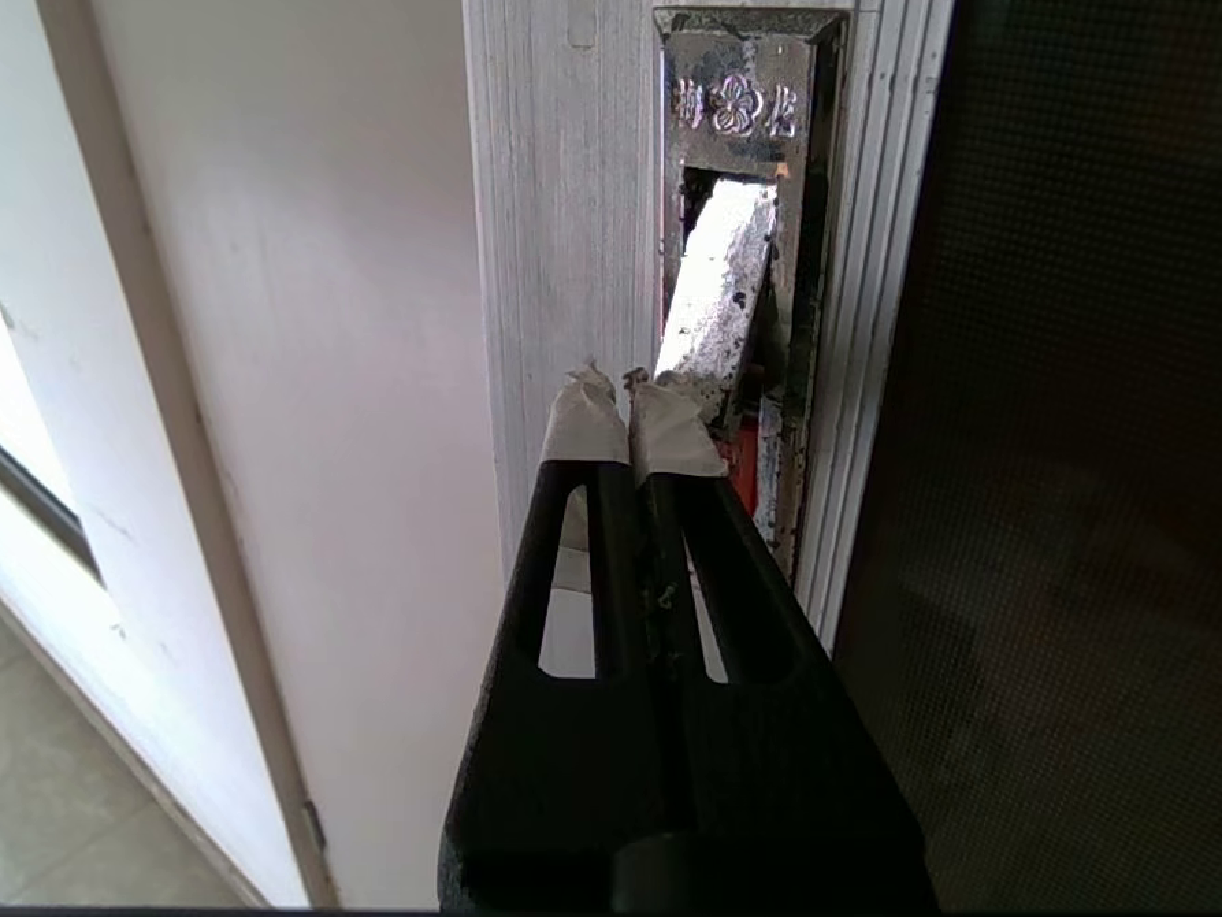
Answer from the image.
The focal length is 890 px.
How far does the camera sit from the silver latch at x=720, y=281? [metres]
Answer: 0.13 metres
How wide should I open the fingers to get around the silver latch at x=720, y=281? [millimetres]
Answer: 12 millimetres
